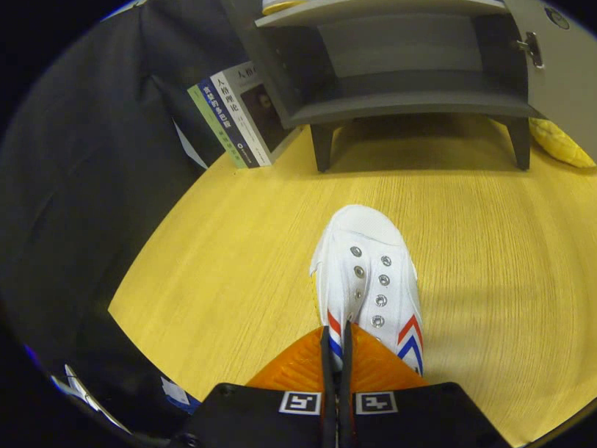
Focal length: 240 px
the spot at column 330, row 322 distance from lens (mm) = 127
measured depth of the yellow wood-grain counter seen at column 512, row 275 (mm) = 153
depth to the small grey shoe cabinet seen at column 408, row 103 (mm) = 210
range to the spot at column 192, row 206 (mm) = 474
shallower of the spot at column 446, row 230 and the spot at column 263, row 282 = spot at column 446, row 230
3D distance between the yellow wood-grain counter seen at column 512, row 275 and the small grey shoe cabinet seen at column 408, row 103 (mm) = 231
